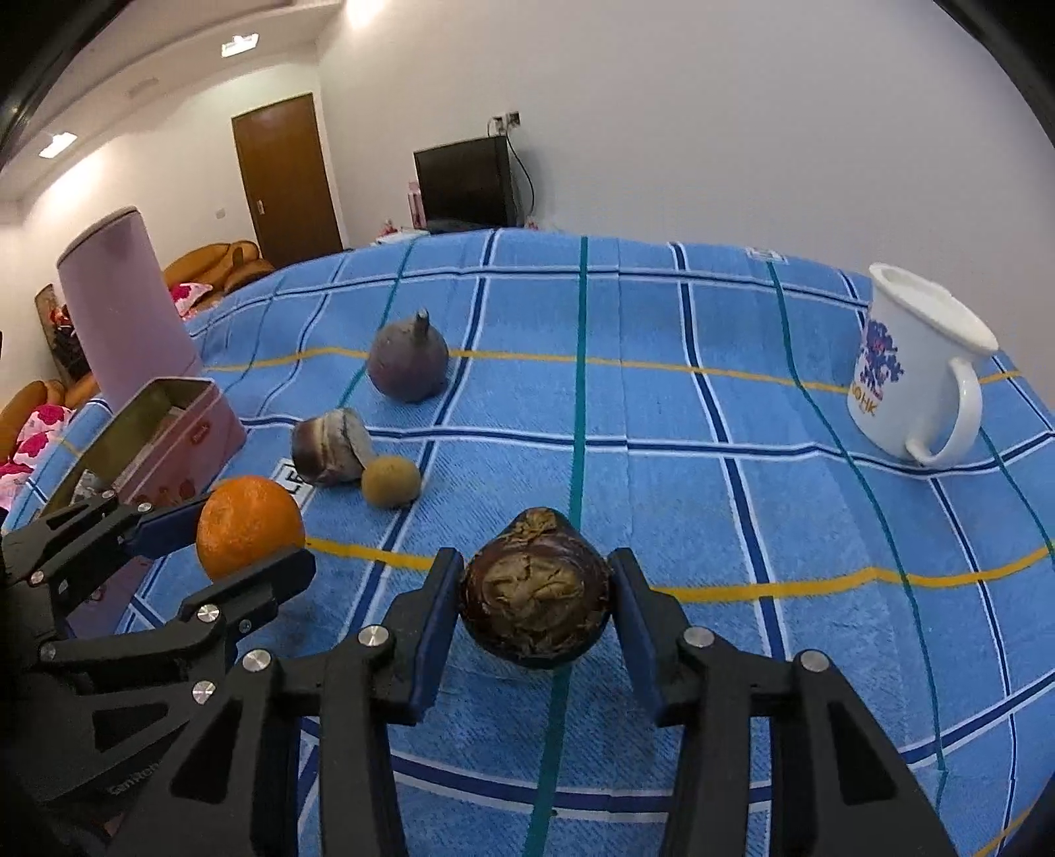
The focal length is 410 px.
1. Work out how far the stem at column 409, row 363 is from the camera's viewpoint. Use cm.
22.1 cm
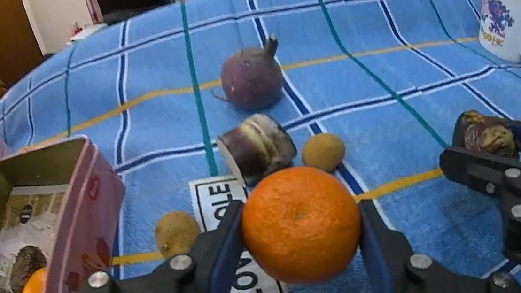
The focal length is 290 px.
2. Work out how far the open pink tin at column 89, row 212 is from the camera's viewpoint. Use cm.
12.6 cm
